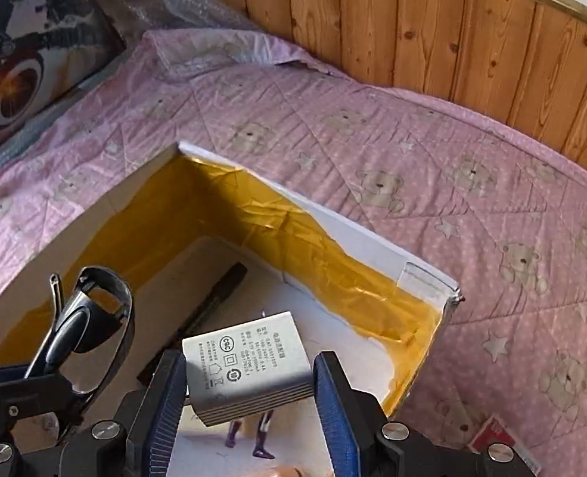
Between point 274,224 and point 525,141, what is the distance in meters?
0.402

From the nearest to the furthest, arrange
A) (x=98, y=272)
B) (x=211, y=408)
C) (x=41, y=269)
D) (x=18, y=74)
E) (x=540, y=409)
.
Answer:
1. (x=211, y=408)
2. (x=98, y=272)
3. (x=41, y=269)
4. (x=540, y=409)
5. (x=18, y=74)

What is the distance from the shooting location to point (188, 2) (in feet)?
1.774

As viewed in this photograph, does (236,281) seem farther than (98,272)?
Yes

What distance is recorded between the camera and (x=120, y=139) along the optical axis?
0.478 m

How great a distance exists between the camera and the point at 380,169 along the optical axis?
413 mm

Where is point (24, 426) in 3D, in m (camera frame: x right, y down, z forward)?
(-0.236, 0.166, 0.230)

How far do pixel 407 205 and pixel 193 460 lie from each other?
31.4 centimetres

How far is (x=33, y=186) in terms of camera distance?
436 mm

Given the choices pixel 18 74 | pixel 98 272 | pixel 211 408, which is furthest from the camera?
pixel 18 74

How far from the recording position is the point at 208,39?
547 millimetres

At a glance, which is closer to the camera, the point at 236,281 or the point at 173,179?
the point at 173,179

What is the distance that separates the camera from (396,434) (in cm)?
7.4

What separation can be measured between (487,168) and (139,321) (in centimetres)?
42.9

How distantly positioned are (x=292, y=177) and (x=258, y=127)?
0.107 metres

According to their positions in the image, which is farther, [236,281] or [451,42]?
[451,42]

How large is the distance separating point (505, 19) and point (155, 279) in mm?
506

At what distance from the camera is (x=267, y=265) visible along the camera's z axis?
31.6 centimetres

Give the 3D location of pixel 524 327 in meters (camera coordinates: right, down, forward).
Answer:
(0.217, 0.076, 0.285)

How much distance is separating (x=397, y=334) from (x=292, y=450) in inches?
4.45

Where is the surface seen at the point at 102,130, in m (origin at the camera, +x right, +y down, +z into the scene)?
(-0.278, -0.167, 0.479)

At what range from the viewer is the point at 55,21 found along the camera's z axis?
1.643 feet

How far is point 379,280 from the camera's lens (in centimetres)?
22.3
